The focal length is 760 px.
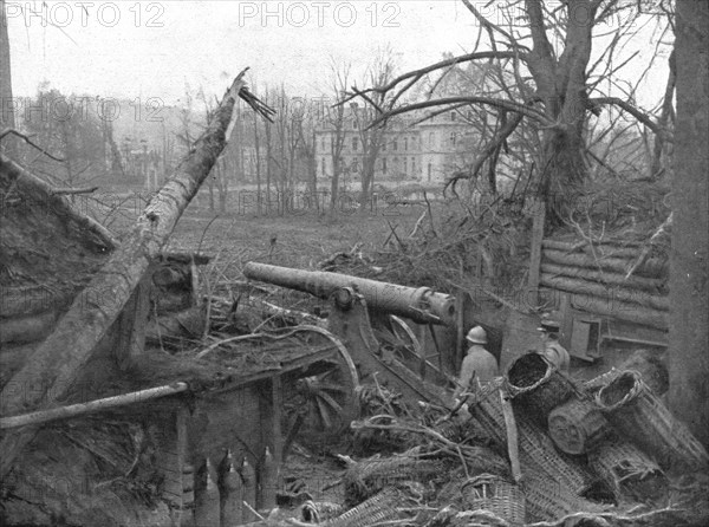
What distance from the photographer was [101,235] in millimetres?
6113

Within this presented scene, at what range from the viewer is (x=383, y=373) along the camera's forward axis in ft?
27.7

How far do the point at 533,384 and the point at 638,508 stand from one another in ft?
3.42

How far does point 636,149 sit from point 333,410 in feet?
36.6

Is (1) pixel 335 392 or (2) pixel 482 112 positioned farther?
(2) pixel 482 112

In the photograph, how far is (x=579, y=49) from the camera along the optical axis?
1425 cm

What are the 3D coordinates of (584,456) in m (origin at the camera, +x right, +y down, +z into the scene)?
(1.49, 1.25, 4.94)

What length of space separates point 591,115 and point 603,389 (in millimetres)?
10995

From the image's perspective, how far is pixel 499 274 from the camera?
43.0ft

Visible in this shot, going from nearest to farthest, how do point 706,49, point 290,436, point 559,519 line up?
point 559,519
point 706,49
point 290,436

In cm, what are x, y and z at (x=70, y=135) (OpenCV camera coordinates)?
(-735, -332, 1969)

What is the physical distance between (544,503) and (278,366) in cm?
309

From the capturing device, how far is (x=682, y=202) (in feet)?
17.3

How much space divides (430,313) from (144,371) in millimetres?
3424

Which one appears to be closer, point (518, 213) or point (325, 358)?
point (325, 358)

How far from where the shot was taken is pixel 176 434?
610cm

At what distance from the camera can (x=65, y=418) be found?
15.8 feet

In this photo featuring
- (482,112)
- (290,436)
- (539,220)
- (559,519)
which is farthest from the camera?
(482,112)

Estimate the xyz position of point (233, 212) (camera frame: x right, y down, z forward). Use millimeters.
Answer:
(-6112, -2594, 38406)

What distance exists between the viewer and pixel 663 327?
34.3 ft

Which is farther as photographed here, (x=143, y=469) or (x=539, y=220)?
(x=539, y=220)

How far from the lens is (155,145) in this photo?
41.3 meters

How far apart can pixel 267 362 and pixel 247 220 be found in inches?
1086
